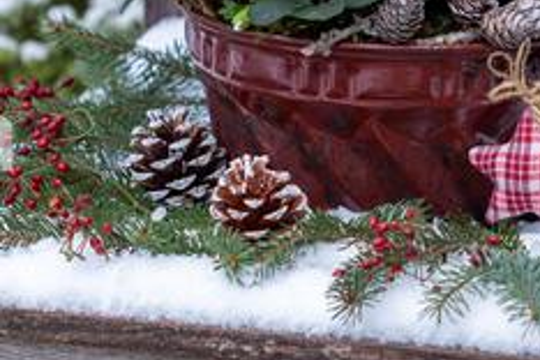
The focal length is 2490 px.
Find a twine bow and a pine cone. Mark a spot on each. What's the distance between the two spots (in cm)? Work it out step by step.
Twine bow: pixel (536, 100), depth ≈ 158.0 cm
Pine cone: pixel (174, 158), depth ≈ 166.4 cm
Difference in the image plane ≈ 24.0 cm
Depth difference = 166.4 − 158.0 = 8.4 cm
Distance = √(difference in the image plane² + depth difference²) = √(24.0² + 8.4²) = 25.4 cm
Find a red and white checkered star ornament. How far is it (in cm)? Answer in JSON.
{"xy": [529, 174], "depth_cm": 158.2}
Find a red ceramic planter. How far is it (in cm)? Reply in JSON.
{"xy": [381, 111], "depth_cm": 158.8}
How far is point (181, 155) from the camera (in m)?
1.665
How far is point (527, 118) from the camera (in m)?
1.593
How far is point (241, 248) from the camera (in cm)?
156.1
